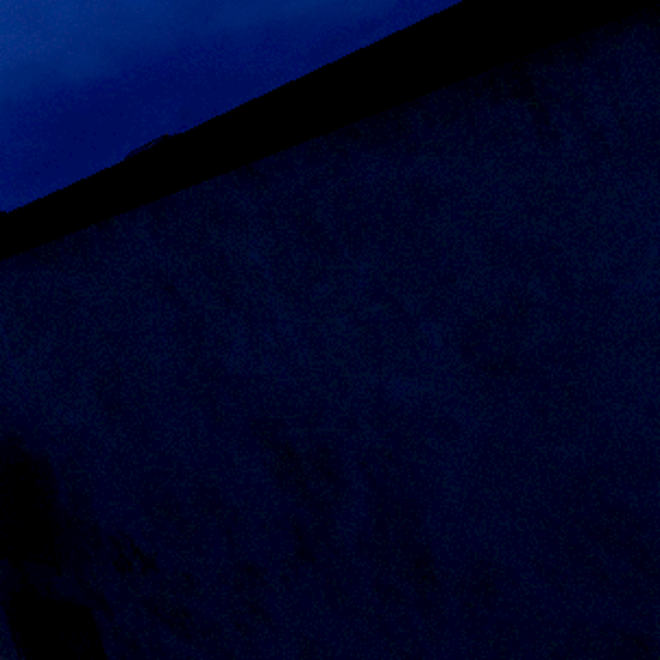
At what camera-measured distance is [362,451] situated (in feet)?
11.6

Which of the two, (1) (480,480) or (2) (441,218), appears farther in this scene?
(1) (480,480)

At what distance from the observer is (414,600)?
370 centimetres

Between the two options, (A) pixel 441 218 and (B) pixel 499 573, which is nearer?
(A) pixel 441 218

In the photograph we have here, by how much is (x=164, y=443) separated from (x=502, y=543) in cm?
195

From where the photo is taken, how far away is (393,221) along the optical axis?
3023mm

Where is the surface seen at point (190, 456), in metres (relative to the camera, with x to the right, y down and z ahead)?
(-0.83, 0.72, 4.20)

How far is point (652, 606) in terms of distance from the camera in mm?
3107

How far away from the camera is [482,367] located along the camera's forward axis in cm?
308

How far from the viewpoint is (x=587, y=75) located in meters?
2.47

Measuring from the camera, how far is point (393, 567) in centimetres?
370

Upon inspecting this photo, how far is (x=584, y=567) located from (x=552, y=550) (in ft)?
0.40

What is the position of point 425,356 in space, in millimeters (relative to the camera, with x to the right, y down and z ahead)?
(392, 91, 3186)

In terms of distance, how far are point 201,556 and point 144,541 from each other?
0.50 meters

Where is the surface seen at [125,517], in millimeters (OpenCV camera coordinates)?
(-1370, 1219, 4744)

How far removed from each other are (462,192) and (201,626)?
3.28 meters

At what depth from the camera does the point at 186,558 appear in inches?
179

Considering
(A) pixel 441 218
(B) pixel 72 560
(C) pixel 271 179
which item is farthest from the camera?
(B) pixel 72 560

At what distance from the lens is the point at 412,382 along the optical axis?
3.27m

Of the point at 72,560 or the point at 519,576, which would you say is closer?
the point at 519,576

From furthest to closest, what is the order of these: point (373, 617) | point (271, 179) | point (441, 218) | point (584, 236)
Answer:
point (373, 617) → point (271, 179) → point (441, 218) → point (584, 236)

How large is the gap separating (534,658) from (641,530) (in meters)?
0.84

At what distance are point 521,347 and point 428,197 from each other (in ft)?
2.24
